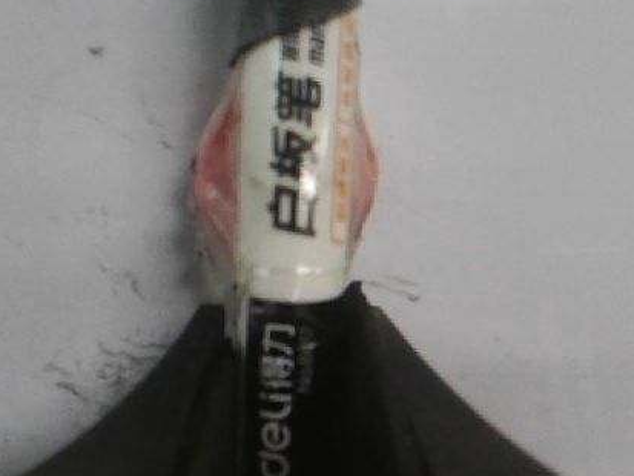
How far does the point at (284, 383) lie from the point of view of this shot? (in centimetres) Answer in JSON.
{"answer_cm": 11.1}
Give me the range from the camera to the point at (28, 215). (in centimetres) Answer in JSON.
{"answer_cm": 12.3}
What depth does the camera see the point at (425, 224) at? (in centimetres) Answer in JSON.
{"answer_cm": 13.3}
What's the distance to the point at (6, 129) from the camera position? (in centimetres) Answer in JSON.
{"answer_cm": 11.9}
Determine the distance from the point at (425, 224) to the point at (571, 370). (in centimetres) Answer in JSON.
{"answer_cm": 4.1}
